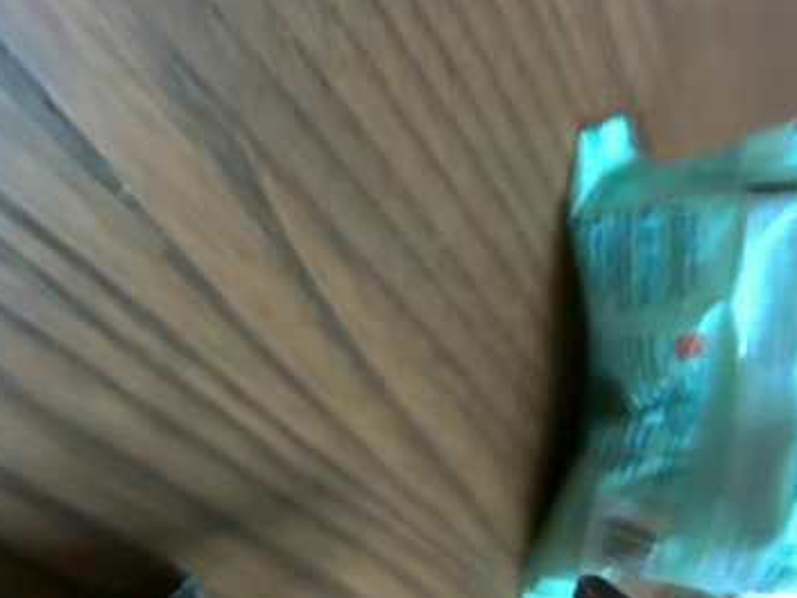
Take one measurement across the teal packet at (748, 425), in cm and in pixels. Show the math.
Physical size ≈ 10.0 cm
Edge pixels: (729, 595), (784, 127)
Apparent size = sqrt((784 - 729)^2 + (595 - 127)^2) = 471 px
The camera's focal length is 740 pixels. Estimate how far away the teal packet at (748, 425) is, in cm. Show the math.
Distance = focal length * physical size / apparent size = 740 * 10.0 / 471 = 15.7 cm
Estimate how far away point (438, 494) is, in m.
0.16
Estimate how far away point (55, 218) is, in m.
0.07
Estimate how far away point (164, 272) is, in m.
0.09
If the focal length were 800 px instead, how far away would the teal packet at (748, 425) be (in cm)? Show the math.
Distance = focal length * physical size / apparent size = 800 * 10.0 / 471 = 17.0 cm
